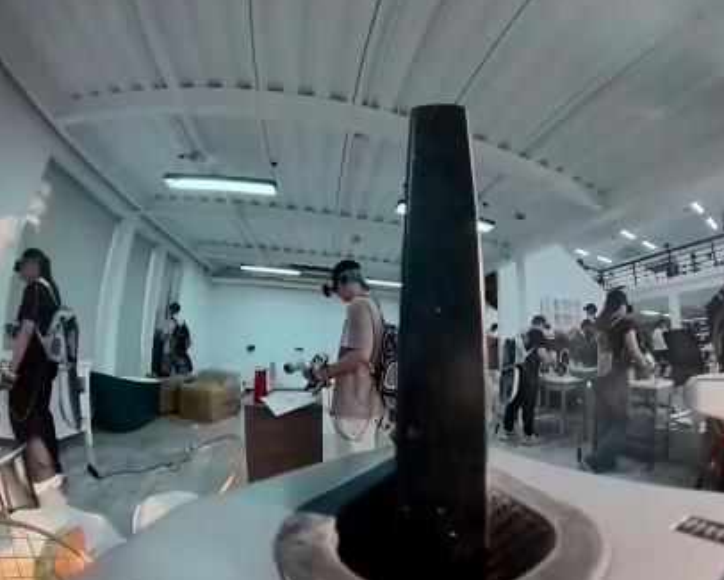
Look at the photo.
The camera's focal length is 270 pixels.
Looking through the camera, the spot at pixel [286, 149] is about 2.41 m away.
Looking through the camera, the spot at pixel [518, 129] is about 1.72 m away.
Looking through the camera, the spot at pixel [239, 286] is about 5.15 m away.
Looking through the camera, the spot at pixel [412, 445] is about 0.06 m away.
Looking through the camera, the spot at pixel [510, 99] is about 1.48 m away.
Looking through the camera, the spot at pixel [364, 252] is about 4.74 m away.
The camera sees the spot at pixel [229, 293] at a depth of 5.13 m.
